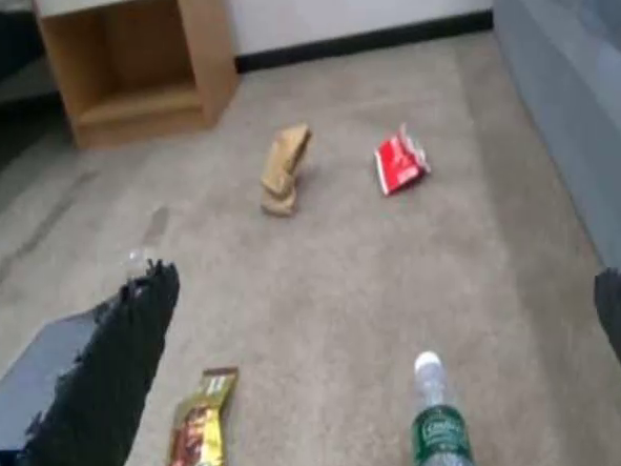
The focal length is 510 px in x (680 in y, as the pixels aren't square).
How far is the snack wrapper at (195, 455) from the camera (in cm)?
63.3
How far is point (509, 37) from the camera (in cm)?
131.1
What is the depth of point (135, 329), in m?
0.099
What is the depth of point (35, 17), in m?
1.457
